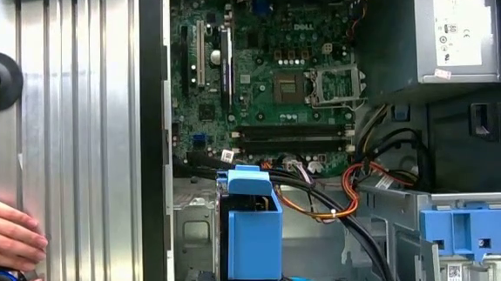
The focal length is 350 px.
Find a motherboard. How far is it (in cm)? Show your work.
Location: (292, 84)
Edges: (262, 161), (269, 8)
Size in the image = sqrt((269 - 262)^2 + (161 - 8)^2) = 153 px
Actual size: about 20.7 cm
Depth = focal length * actual size / size in the image = 350 * 20.7 / 153 = 47.4 cm
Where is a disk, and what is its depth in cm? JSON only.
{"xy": [254, 237], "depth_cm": 12.8}
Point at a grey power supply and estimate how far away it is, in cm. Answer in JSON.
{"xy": [457, 15], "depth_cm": 32.3}
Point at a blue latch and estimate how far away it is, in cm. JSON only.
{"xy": [457, 237], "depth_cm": 31.0}
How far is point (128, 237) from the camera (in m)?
0.469
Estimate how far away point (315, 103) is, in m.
0.455
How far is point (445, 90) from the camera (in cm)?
36.1
